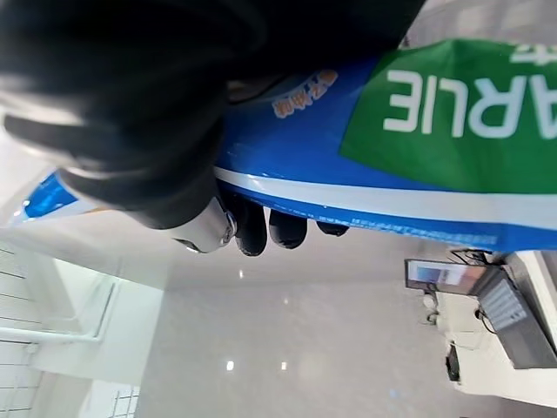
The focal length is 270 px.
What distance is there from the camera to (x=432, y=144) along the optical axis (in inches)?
3.12

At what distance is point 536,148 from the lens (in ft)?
0.232

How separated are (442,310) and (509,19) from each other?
1.059m

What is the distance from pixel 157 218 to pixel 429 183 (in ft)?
0.272

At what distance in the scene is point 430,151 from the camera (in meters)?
0.079

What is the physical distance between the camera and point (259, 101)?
0.299ft

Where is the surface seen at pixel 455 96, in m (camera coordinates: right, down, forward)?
(0.053, -0.035, 0.076)

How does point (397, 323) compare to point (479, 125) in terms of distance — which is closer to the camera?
point (479, 125)

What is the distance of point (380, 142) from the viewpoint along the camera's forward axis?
0.274ft

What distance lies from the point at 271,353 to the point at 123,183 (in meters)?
1.622

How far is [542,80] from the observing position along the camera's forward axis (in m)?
0.069

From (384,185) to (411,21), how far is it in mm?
45

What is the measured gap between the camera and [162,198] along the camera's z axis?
0.261 feet

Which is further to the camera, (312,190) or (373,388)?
(373,388)

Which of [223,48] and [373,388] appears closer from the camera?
[223,48]

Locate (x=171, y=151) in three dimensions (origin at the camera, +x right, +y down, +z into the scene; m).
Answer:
(-0.024, -0.018, 0.071)

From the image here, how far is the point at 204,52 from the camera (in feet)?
0.199
